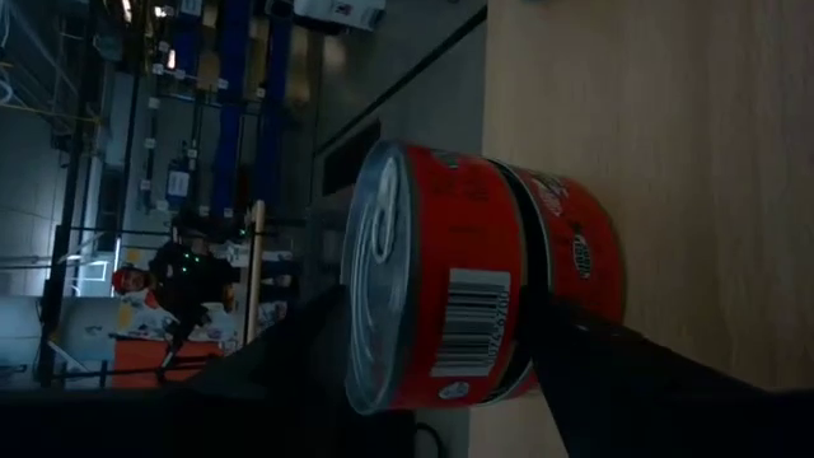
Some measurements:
How far does the red-labelled tin at (434, 258) sit from the gripper fingertips in millimeters? Reply in plain English.
Answer: The red-labelled tin at (434, 258) is located 19 mm from the end effector's fingertips.
